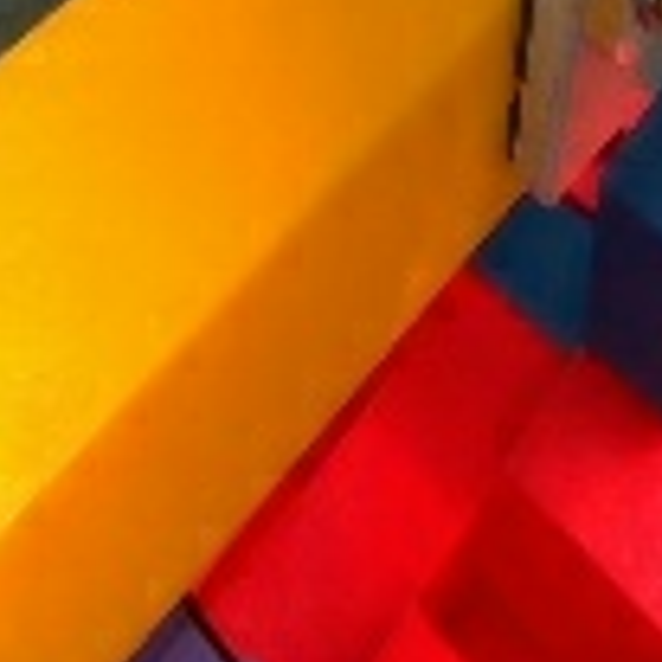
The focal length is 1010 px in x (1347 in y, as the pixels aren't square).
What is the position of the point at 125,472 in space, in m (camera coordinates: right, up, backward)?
(-0.023, -0.012, -0.114)

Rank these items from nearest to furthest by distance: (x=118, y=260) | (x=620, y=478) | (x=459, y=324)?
1. (x=118, y=260)
2. (x=620, y=478)
3. (x=459, y=324)

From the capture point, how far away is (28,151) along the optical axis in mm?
121

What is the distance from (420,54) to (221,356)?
0.04 metres

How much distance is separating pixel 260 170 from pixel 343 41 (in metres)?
0.02

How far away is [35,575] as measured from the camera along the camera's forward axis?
4.33 inches

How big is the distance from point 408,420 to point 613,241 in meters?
0.07

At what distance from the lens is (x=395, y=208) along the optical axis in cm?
13.3

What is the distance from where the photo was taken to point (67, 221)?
11.7cm

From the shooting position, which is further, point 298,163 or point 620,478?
point 620,478

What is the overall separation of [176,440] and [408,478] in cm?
15.2

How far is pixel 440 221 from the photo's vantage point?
0.477ft

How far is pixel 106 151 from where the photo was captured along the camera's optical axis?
0.12m

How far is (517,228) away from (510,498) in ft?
0.21

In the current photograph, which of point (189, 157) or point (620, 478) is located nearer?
point (189, 157)

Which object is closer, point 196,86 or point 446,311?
point 196,86

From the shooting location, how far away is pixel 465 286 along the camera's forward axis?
0.930ft

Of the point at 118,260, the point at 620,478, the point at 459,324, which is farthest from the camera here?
the point at 459,324

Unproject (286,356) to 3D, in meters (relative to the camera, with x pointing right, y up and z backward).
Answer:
(-0.006, -0.002, -0.129)

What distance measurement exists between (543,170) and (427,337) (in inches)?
5.30

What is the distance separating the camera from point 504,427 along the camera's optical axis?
267 millimetres

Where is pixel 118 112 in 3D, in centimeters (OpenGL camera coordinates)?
(-2.6, 2.0, -12.3)

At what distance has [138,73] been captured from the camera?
12.5 cm
